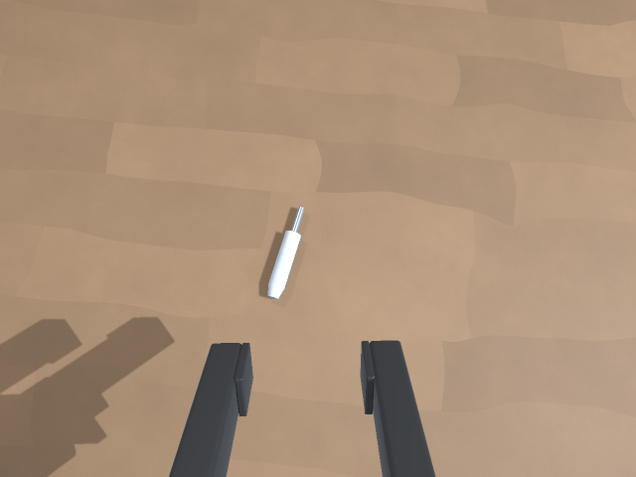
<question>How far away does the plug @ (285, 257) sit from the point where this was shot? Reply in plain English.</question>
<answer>The distance from the camera to the plug @ (285, 257) is 26.6 cm.</answer>
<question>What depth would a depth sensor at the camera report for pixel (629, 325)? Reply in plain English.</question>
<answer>In camera coordinates, pixel (629, 325) has a depth of 27.7 cm.</answer>
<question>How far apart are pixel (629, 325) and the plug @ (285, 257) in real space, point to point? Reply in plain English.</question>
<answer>The Euclidean distance from pixel (629, 325) to the plug @ (285, 257) measures 21.4 cm.</answer>
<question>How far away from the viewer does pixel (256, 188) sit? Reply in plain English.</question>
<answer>Pixel (256, 188) appears at a camera distance of 28.8 cm.</answer>
